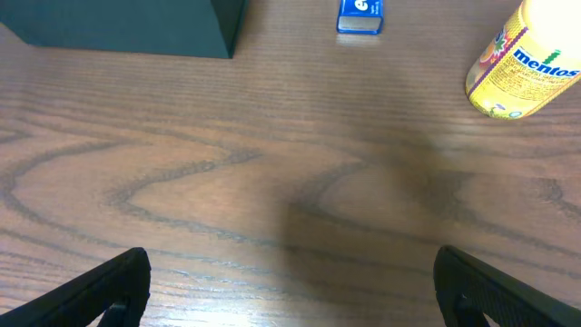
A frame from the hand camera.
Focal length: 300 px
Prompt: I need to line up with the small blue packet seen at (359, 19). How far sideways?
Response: 6.0 centimeters right

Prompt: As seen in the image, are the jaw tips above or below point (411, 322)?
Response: Above

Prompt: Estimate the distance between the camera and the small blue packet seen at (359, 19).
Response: 25.1 centimeters

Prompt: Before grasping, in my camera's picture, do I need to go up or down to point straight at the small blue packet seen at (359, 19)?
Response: Up

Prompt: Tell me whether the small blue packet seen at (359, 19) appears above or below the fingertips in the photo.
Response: Above

